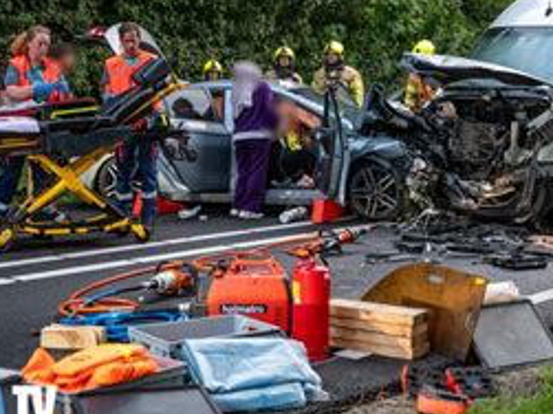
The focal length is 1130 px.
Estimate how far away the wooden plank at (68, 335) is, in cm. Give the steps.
Edge pixels: (38, 336), (106, 340)
Physical size: about 31.6 cm
Apparent size = sqrt((106 - 38)^2 + (340 - 336)^2) = 68 px
Depth = focal length * physical size / apparent size = 1130 * 31.6 / 68 = 525.1 cm
